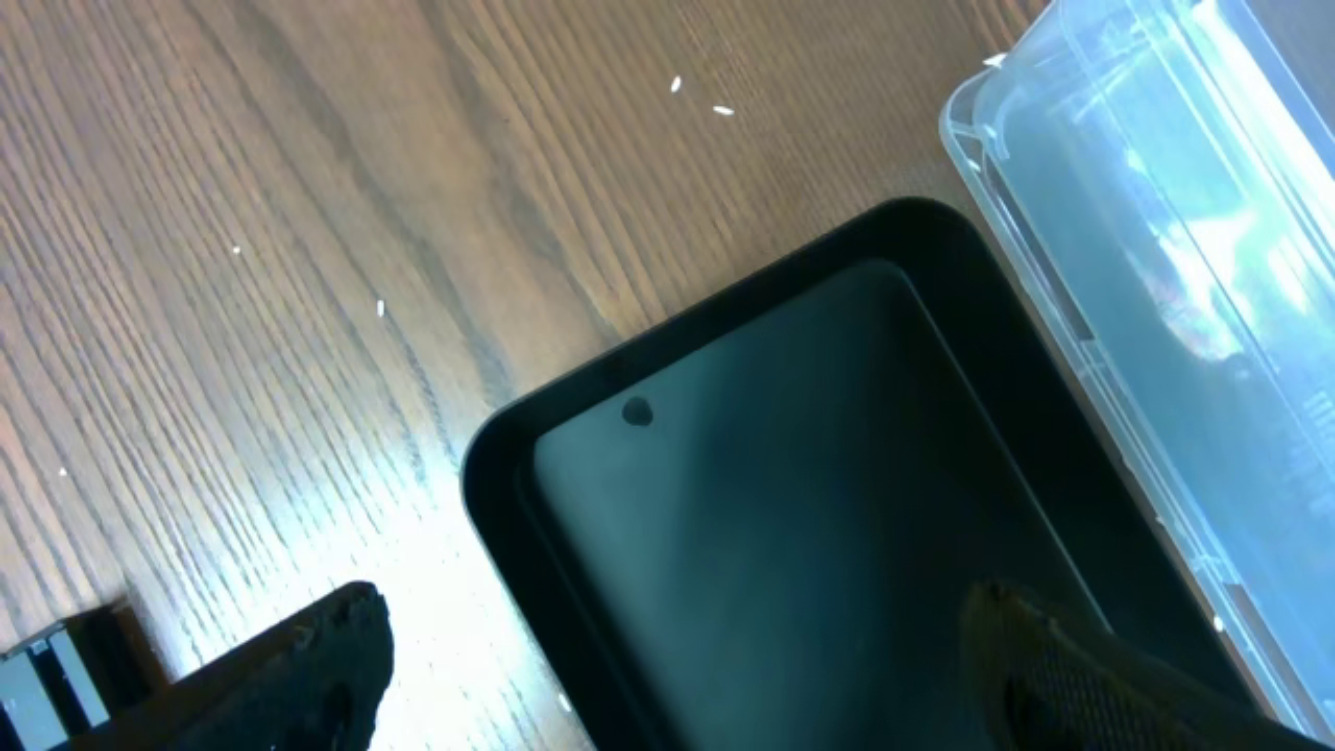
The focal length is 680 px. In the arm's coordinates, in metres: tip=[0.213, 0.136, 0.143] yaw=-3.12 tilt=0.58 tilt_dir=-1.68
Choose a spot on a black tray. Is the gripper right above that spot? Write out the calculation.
Black tray: pixel (747, 499)
Spot straight below the gripper: (632, 517)
Gap right in the picture: about 0.042 m
Gap up in the picture: about 0.007 m
Picture right, in the arm's axes = (cos(yaw), sin(yaw)) = (cos(-3.12), sin(-3.12)) = (-1.000, -0.022)
Picture up, in the arm's axes = (-sin(yaw), cos(yaw)) = (0.022, -1.000)
Move = gap right * picture right + gap up * picture up = 0.042 * (-1.000, -0.022) + 0.007 * (0.022, -1.000) = (-0.042, -0.008) m
New position = tip + move = (0.213, 0.136) + (-0.042, -0.008) = (0.171, 0.128) m
Distance to move = sqrt((-0.042)^2 + (-0.008)^2) = 0.043 m
Lined up (within 0.02 m)? 0.043 >= 0.02, so no
